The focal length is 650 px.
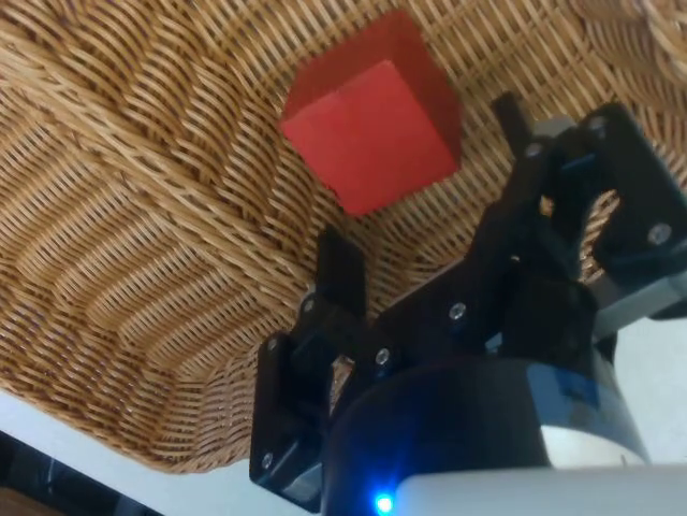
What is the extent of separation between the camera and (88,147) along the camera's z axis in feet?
0.839

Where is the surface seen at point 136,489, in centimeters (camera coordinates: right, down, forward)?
(-19.3, 20.4, 61.0)

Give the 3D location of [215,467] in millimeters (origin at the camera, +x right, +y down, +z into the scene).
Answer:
(-84, 127, 423)

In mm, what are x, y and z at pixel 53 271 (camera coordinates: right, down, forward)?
(-171, 1, 386)

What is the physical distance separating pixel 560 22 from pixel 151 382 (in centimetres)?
33.2

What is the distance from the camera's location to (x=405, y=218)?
0.330m

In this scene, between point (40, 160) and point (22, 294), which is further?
point (22, 294)

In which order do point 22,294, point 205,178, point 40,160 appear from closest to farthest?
point 205,178
point 40,160
point 22,294

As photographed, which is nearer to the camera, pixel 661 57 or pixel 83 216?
pixel 661 57

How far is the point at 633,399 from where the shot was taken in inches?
17.66

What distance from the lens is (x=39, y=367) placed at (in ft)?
1.299

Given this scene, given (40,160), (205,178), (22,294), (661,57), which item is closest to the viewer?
(661,57)

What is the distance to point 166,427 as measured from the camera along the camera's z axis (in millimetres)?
441

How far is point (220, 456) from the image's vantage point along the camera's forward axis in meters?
0.418

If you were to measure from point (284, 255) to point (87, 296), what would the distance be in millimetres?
173

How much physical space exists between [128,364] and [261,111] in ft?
0.731

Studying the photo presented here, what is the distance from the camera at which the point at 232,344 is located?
422 mm

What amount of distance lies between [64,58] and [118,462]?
0.428 meters

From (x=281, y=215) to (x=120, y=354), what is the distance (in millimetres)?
198

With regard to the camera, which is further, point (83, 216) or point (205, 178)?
point (83, 216)

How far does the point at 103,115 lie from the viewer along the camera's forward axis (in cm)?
24.0

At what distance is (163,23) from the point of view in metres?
0.263

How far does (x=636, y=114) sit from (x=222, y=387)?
29.8cm
